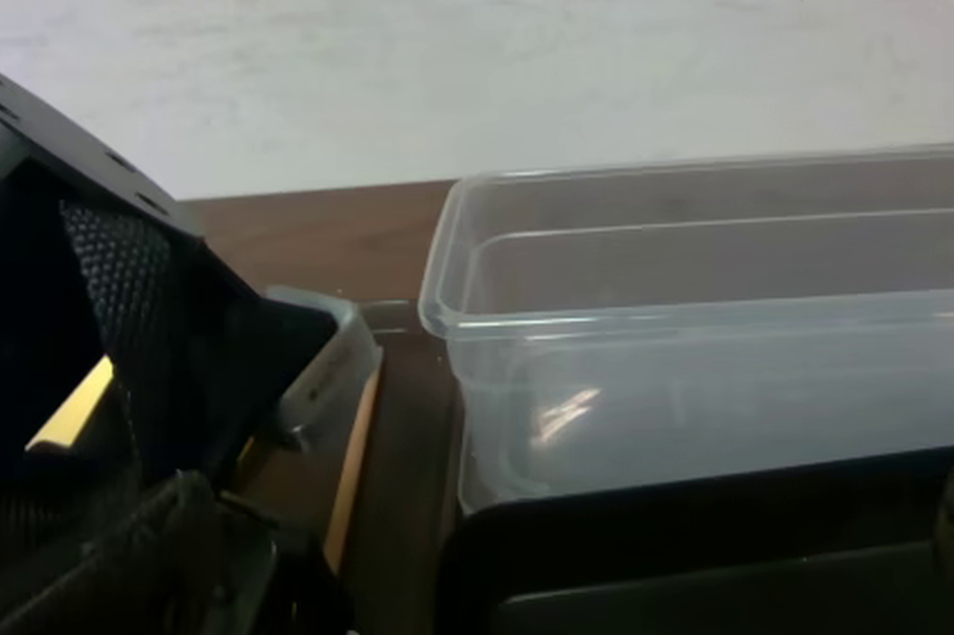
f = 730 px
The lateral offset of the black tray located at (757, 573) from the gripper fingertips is 0.072 m to the right.
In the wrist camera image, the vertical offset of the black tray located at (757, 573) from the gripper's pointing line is 0.144 m down.
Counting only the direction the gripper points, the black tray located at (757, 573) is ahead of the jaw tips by 0.128 m.
